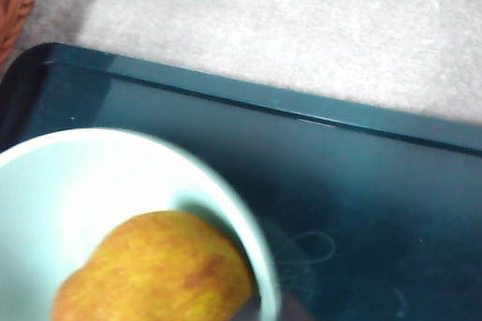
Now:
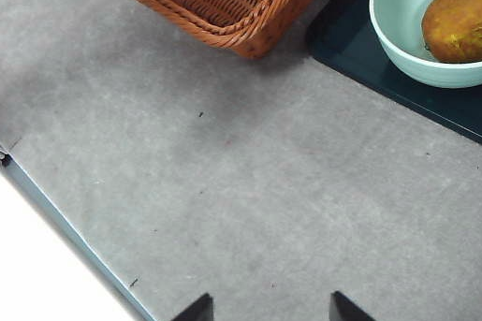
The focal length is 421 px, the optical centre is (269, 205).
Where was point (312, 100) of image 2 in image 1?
out of view
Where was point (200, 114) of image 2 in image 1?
out of view
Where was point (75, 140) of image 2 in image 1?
out of view
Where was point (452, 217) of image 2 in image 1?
out of view
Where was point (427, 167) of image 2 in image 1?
out of view
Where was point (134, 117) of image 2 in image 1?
out of view
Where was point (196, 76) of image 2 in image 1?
out of view
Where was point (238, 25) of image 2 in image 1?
out of view
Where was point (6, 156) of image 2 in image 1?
out of view
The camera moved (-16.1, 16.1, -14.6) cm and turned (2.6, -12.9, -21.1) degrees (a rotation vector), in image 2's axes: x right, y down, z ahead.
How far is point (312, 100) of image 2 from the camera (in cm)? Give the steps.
Same point in image 1: out of view, so can't triangulate
Depth ≈ 35.2 cm
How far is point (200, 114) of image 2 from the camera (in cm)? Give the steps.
Same point in image 1: out of view, so can't triangulate
Depth ≈ 38.1 cm
